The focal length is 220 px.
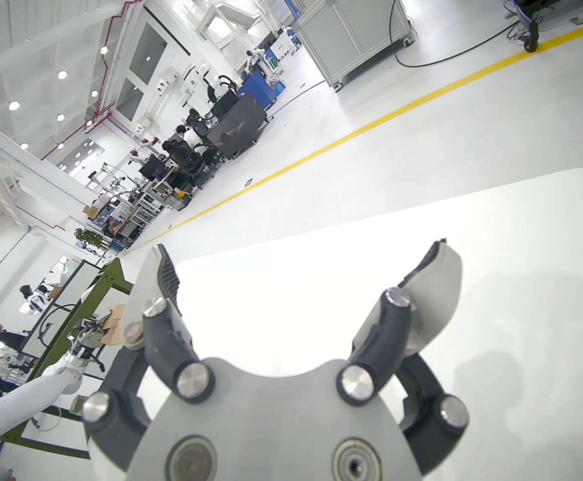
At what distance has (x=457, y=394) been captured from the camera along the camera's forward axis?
0.541 feet

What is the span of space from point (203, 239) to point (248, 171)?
1162mm

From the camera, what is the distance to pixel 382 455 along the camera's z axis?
4.4 centimetres

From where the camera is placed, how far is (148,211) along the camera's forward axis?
4.82 metres

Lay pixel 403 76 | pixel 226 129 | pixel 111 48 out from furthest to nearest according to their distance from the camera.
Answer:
pixel 111 48 → pixel 226 129 → pixel 403 76

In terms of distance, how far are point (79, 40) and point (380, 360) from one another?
7354mm

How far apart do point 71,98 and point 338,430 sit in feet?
27.33

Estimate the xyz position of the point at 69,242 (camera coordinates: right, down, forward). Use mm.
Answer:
(-5655, 255, 5431)

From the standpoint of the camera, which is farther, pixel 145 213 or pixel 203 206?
pixel 145 213

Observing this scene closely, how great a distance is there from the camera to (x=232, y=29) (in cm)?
431.2

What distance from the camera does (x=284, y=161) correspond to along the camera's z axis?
247.6 cm

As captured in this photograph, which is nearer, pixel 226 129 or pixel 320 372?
pixel 320 372

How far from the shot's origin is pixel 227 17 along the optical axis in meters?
4.10

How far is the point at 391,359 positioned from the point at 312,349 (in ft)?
0.82

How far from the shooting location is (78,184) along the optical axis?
548.3 cm

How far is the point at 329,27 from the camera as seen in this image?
219.0cm

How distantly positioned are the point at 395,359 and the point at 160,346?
7.1 cm

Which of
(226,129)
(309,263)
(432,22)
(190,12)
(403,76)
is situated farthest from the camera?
(190,12)

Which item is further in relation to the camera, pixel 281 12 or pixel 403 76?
pixel 281 12

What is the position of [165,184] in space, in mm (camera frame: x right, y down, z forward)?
(-1916, -775, 3449)

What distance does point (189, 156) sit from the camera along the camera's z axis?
324.1 cm

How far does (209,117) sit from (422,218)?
362.2 cm

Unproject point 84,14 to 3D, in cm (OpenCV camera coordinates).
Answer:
(-385.2, -423.6, 357.7)
